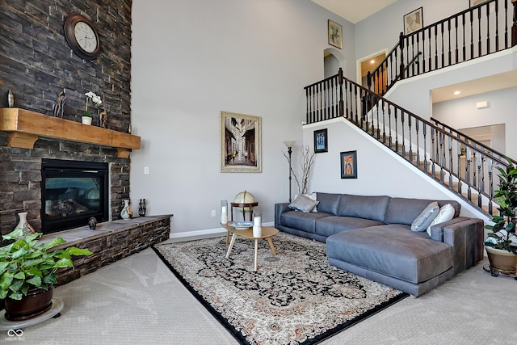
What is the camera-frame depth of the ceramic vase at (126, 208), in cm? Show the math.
Opposite edges: (124, 199), (128, 219)
Real size parallel to the image plane ≈ 30.8 cm
Size in the image = √((128 - 124)² + (219 - 199)²) = 20 px
Focal length ≈ 270 px
Distance = focal length · real size / size in the image = 270 · 30.8 / 20 = 415.8 cm
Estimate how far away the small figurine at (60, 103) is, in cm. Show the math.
Opposite edges: (63, 88), (58, 117)
Real size parallel to the image plane ≈ 34.5 cm
Size in the image = √((63 - 58)² + (117 - 88)²) = 29 px
Distance = focal length · real size / size in the image = 270 · 34.5 / 29 = 321.2 cm
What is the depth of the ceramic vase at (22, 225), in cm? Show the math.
Opposite edges: (24, 212), (24, 235)
Real size parallel to the image plane ≈ 23.2 cm
Size in the image = 235 - 212 = 23 px
Distance = focal length · real size / size in the image = 270 · 23.2 / 23 = 272.3 cm
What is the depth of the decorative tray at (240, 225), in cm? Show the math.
Opposite edges: (228, 224), (253, 224)
Real size parallel to the image plane ≈ 34.3 cm
Size in the image = 253 - 228 = 25 px
Distance = focal length · real size / size in the image = 270 · 34.3 / 25 = 370.4 cm
